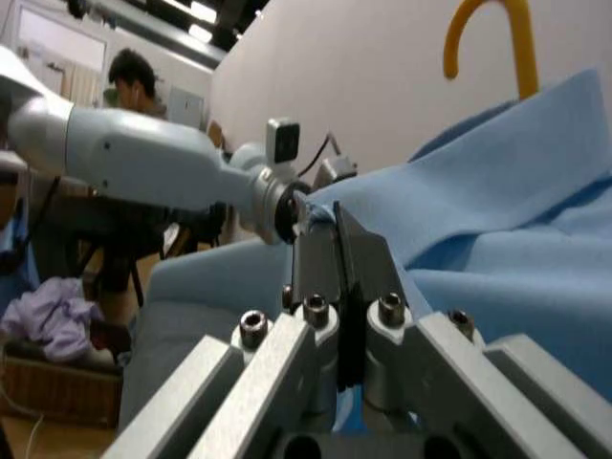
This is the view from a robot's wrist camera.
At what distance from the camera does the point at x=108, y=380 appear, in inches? Roughly 44.0 inches from the viewpoint.
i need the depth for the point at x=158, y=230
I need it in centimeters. Looks like 188.4 centimeters.
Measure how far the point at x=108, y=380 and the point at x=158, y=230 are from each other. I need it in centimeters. 88.6 centimeters
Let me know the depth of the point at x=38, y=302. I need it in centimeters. It's about 111.7 centimeters away.
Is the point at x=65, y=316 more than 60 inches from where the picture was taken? no
